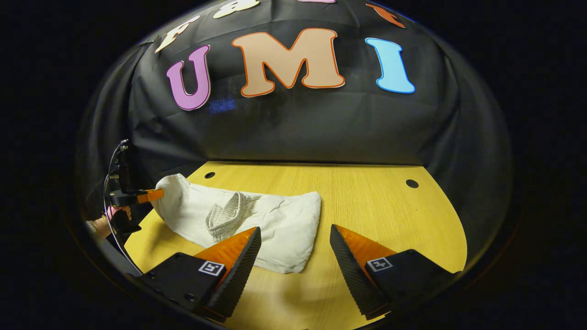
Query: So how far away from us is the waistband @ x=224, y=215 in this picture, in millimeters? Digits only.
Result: 331
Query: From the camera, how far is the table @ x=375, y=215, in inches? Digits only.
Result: 16.7
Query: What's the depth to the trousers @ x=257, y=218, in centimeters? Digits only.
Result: 33.9
